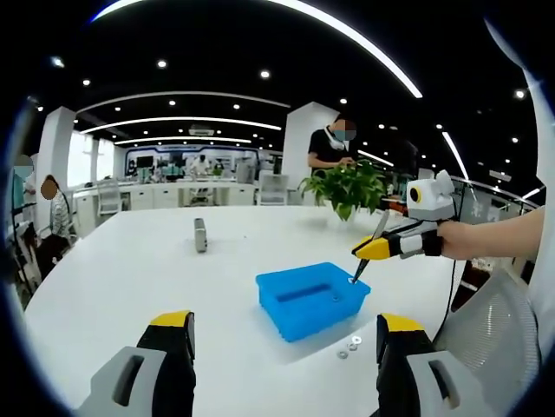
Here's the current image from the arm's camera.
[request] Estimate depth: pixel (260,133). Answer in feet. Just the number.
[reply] 15.6
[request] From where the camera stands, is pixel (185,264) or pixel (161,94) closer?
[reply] pixel (185,264)
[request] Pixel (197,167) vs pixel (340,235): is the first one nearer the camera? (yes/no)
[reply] no
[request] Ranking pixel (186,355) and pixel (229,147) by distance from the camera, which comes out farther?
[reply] pixel (229,147)
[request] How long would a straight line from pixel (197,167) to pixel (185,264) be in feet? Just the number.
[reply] 16.5
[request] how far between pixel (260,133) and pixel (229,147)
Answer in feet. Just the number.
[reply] 3.2
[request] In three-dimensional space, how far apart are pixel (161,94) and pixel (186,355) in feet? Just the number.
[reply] 13.2
